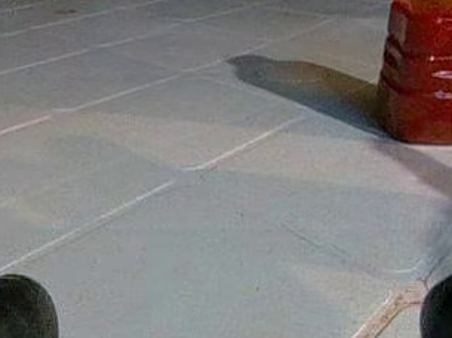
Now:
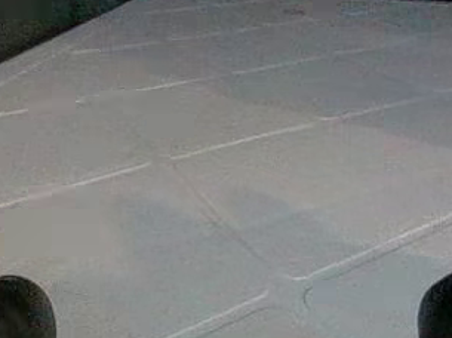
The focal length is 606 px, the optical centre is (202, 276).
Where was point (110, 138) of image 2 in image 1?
out of view
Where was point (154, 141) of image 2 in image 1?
out of view
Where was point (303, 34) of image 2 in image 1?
[68, 32]
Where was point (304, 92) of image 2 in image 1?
[53, 87]
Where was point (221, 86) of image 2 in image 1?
out of view
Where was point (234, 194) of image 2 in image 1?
out of view
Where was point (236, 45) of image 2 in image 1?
out of view
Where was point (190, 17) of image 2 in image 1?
out of view
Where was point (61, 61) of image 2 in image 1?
out of view
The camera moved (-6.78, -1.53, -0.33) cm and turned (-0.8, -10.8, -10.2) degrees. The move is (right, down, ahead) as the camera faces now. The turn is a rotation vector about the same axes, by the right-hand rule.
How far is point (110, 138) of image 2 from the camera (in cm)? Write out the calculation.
Same point in image 1: out of view, so can't triangulate
Depth ≈ 33.8 cm
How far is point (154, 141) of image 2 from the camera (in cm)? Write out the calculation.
Same point in image 1: out of view, so can't triangulate
Depth ≈ 33.5 cm
